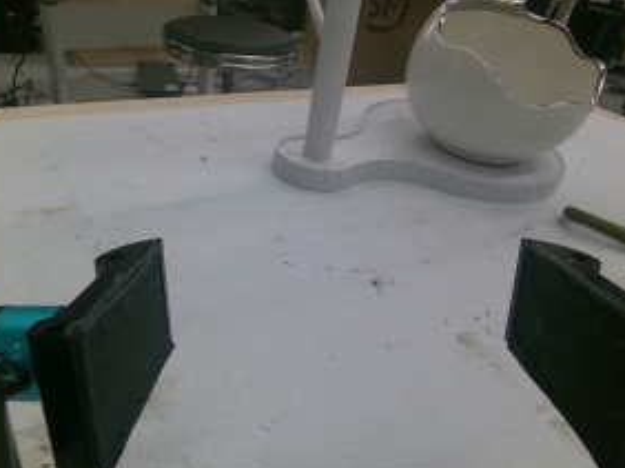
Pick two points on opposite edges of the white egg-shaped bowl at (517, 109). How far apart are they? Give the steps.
Real size: about 12.7 cm
Opposite edges: (419, 34), (572, 131)
Size in the image = sqrt((572 - 419)^2 + (131 - 34)^2) = 181 px
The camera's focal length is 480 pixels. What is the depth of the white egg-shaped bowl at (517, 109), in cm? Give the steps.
Distance = focal length * real size / size in the image = 480 * 12.7 / 181 = 33.7 cm
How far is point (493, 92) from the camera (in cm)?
31.0
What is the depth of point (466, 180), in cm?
34.0
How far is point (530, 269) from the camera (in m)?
0.099
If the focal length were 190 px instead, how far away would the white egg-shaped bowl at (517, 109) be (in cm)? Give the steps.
Distance = focal length * real size / size in the image = 190 * 12.7 / 181 = 13.3 cm
